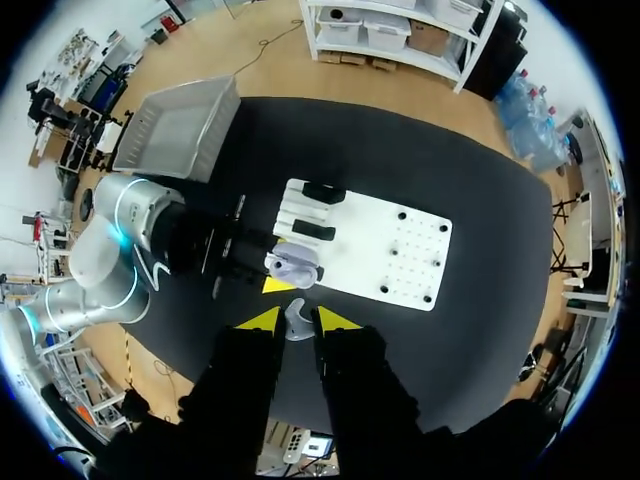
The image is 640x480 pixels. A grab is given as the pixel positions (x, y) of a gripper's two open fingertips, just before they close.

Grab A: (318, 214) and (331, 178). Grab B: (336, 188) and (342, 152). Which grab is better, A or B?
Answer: A

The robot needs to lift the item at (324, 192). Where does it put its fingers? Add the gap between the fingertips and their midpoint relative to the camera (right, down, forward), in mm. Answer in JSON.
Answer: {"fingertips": [[319, 209], [328, 182]], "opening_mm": 47, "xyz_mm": [27, -59, 332]}

